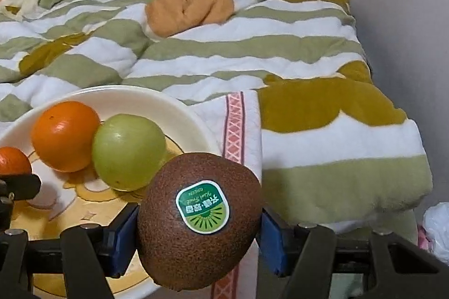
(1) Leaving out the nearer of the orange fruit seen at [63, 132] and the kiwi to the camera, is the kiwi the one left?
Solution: no
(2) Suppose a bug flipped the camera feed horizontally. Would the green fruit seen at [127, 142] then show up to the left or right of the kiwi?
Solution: right
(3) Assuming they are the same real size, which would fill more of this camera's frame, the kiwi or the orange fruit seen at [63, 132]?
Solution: the kiwi
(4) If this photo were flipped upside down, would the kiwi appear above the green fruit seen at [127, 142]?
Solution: yes
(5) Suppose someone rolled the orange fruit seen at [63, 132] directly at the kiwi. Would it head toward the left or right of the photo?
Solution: right
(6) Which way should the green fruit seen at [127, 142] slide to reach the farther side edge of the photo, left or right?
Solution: right
